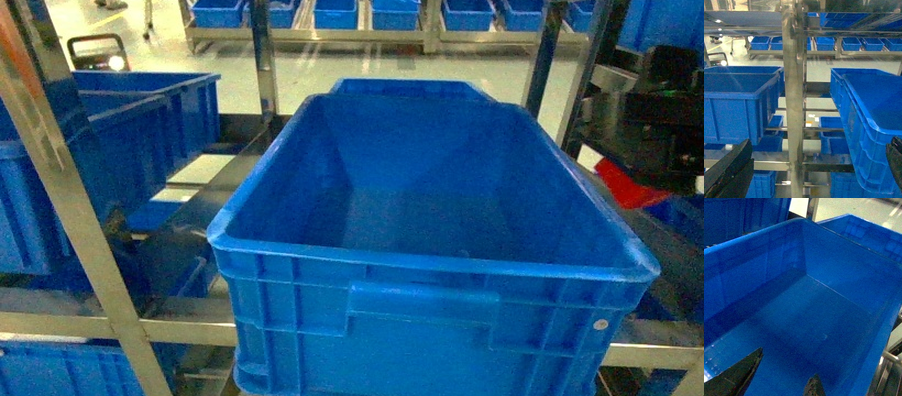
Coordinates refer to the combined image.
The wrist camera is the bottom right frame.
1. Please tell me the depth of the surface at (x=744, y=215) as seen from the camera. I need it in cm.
approx. 66.8cm
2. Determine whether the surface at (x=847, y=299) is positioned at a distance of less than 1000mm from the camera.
yes
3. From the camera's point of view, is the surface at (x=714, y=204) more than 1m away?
no
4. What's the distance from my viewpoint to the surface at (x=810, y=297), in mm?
approx. 522mm
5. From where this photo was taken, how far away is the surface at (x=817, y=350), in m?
approx. 0.400m
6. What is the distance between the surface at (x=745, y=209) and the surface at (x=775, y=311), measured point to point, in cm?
approx. 43.1cm
